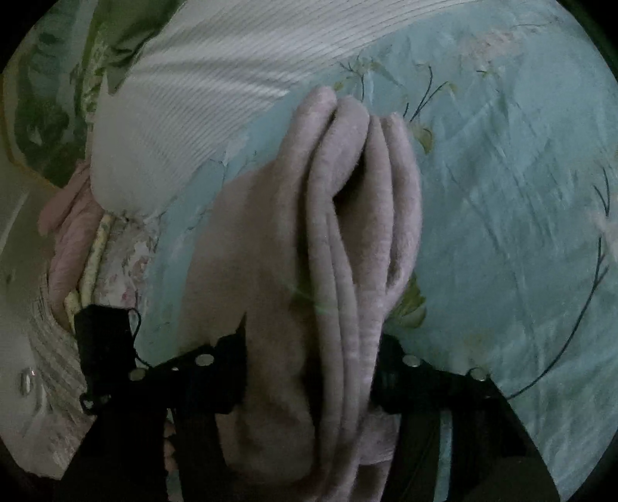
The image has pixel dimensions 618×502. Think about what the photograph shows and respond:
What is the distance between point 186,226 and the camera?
0.457m

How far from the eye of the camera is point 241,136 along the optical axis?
389 mm

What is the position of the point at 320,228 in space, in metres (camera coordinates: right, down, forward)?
(0.005, -0.010, 0.086)

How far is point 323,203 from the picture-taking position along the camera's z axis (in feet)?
0.294

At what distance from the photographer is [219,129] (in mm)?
406

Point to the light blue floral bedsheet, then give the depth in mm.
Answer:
[502, 193], 82 mm

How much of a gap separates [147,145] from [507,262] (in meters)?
0.630

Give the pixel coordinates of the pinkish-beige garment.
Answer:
(348,239)

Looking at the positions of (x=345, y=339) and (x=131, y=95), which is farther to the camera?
(x=131, y=95)

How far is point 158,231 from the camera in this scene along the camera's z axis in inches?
25.53

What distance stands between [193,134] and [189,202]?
0.513 ft

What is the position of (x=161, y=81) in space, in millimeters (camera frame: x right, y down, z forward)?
(-265, -319, 285)

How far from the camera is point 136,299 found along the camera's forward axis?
610 millimetres

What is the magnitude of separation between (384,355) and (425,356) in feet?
0.073

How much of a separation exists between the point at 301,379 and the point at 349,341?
0.026 metres

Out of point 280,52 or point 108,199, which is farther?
point 108,199

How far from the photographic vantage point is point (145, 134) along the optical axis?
1.285 feet

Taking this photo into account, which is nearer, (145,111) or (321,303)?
(321,303)

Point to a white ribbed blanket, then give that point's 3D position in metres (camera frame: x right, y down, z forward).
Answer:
(201, 97), at (-0.194, -0.292, 0.336)

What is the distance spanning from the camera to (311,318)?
0.088m
